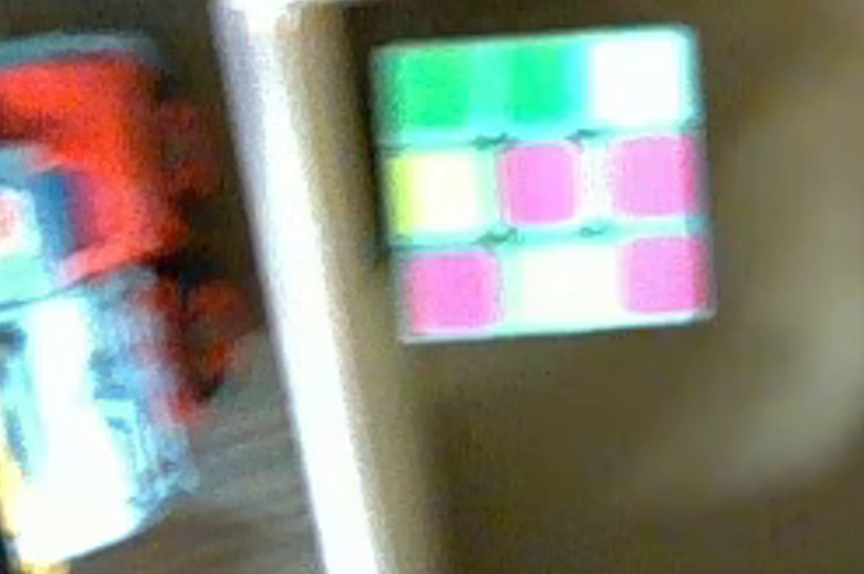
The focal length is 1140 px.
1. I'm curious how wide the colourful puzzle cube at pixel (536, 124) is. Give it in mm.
About 59 mm
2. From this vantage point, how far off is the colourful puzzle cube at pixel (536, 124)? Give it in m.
About 0.210 m
